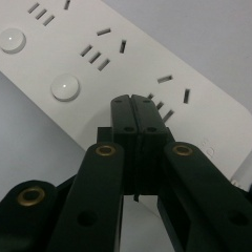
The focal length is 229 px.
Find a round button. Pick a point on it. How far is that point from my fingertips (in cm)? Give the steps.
Where the fingertips would meet: at (134, 130), depth: about 11.2 cm
Round button: at (65, 87), depth: about 11.5 cm
Ahead = object depth - fingertip depth = 11.5 - 11.2 = 0.3 cm
Right of the fingertips: about -3.4 cm
Down from the fingertips: about -2.1 cm
Total distance = sqrt(ahead^2 + right^2 + down^2) = sqrt(0.3^2 + (-3.4)^2 + (-2.1)^2) = 4.0 cm
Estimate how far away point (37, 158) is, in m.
0.14
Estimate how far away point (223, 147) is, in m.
0.10
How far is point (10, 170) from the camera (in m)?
0.14
